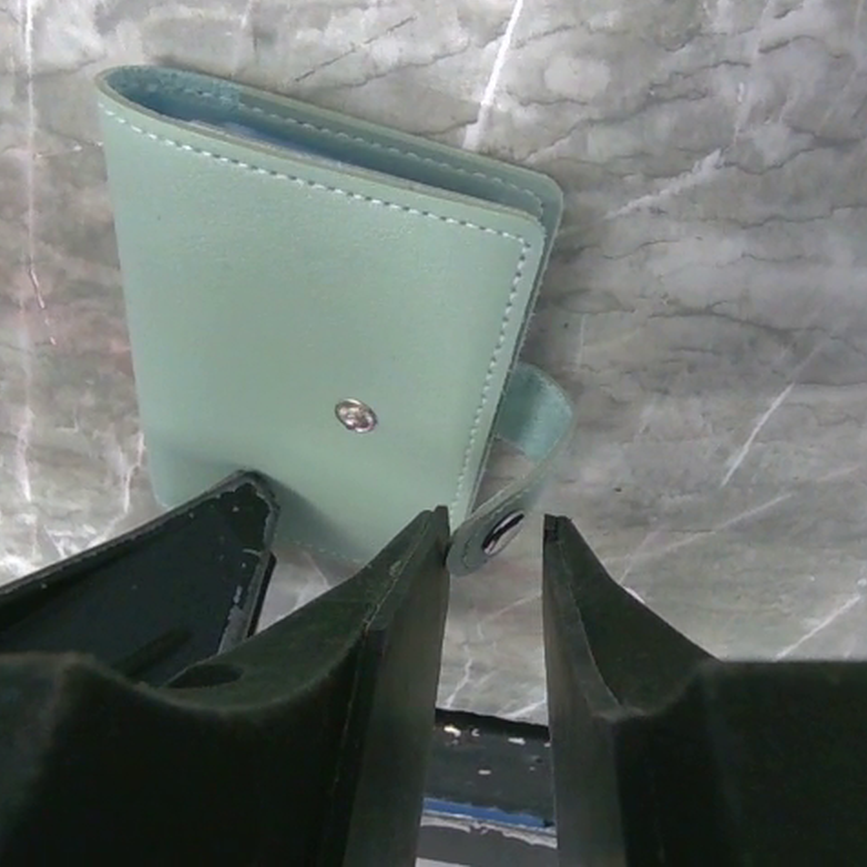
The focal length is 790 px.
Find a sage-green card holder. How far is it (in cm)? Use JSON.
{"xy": [334, 246], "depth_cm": 12.9}
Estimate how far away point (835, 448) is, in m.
0.17
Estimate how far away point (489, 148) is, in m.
0.14
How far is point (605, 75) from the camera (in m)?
0.12
